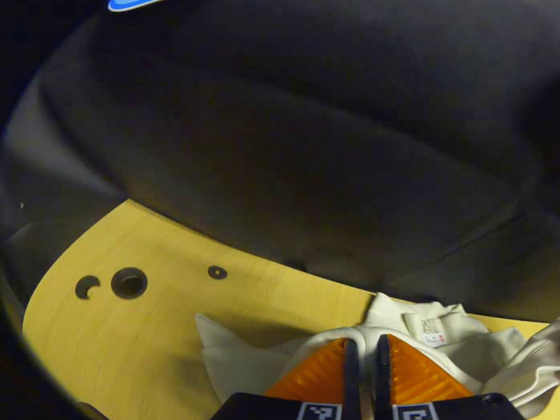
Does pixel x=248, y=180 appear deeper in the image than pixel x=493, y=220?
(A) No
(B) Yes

(B)

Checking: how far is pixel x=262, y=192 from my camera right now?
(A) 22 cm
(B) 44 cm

(A)

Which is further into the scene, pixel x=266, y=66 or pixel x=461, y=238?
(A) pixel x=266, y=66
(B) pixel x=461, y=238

(B)

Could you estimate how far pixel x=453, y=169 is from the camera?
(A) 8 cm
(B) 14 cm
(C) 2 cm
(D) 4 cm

(B)

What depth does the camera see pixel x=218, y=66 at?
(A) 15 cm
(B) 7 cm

(A)

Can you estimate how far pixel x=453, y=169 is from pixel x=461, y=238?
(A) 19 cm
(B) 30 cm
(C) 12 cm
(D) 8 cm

(D)

